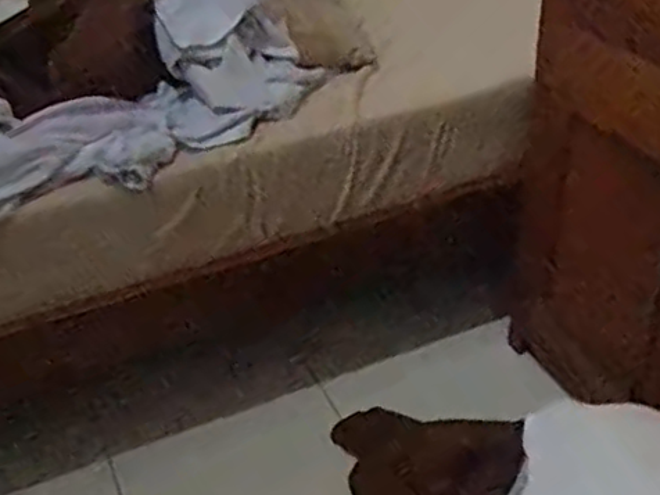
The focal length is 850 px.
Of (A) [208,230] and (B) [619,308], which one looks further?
(B) [619,308]

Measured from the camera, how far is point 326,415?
1.450m

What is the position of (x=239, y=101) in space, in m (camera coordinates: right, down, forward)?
(-0.139, -0.223, 1.296)

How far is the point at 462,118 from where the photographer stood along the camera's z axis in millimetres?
1326

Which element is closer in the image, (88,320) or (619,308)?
(88,320)

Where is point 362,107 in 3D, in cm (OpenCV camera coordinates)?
(5.2, -22.5, 136.9)

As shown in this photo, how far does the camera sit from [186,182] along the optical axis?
121.8cm

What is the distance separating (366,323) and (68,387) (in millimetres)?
509

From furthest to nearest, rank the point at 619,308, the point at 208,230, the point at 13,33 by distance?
1. the point at 619,308
2. the point at 208,230
3. the point at 13,33

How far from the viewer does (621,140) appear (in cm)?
129.1

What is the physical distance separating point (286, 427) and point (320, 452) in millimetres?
78

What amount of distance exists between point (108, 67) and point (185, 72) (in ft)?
0.369

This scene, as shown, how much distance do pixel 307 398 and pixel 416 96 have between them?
54.7 cm

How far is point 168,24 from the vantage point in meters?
1.257

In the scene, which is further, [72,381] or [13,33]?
[72,381]

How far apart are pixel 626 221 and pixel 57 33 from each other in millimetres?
920

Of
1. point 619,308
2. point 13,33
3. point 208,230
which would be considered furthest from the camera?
point 619,308

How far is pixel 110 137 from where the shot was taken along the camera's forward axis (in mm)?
1178

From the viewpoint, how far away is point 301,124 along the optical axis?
4.309 feet

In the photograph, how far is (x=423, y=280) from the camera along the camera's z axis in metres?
1.477

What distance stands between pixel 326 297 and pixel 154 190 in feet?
1.244

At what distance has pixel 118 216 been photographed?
1.198m

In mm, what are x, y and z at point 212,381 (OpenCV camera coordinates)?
(-195, 223, 1405)
